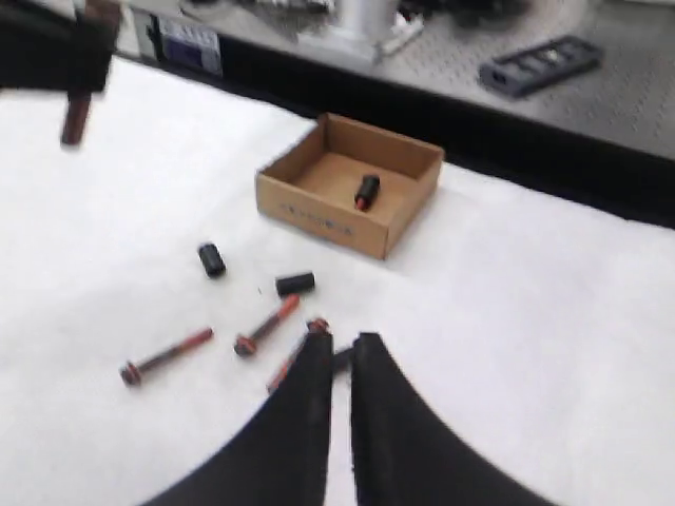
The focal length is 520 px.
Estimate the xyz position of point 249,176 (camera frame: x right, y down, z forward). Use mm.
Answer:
(-111, -63, 615)

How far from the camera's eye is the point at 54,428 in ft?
1.23

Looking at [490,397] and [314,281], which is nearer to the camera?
[490,397]

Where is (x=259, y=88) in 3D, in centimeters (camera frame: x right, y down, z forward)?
(-13.1, -22.7, 82.7)

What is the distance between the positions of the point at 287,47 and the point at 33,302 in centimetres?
49.9

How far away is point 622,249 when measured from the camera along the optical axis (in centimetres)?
53.5

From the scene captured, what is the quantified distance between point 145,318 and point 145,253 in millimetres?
85

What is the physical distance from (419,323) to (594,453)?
161 mm

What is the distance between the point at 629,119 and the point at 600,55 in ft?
0.52

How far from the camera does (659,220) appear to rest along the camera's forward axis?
23.02 inches

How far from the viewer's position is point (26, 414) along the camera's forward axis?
381mm

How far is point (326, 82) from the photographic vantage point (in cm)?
75.2

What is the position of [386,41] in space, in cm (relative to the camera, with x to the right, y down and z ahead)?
(6.7, -27.8, 76.3)

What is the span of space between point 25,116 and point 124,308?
15.91 inches

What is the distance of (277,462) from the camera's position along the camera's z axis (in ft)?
0.24

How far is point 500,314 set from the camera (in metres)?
0.47

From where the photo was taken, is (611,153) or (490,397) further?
(611,153)

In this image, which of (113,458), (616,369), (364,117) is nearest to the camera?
(113,458)

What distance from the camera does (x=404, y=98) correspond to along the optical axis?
2.281 ft

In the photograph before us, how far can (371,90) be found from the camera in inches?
28.19

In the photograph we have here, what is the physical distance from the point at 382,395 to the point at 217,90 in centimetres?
75.6

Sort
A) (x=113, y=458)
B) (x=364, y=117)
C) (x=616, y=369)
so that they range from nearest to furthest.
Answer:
1. (x=113, y=458)
2. (x=616, y=369)
3. (x=364, y=117)

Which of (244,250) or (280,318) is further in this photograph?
(244,250)
